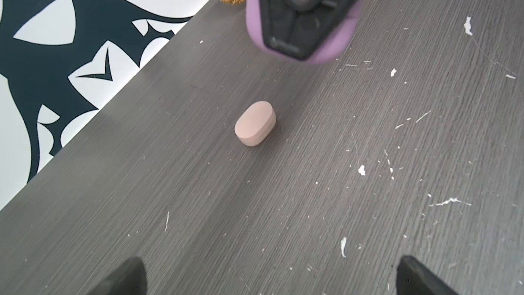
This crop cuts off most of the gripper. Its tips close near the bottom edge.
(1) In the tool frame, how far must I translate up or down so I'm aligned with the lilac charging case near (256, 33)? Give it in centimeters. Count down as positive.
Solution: -7.4
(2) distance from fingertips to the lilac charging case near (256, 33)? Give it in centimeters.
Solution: 8.1
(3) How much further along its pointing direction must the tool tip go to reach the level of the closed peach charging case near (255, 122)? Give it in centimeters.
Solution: 24.2
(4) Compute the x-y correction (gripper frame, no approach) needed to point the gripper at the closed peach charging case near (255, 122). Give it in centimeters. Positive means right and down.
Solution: (-1.2, 6.1)
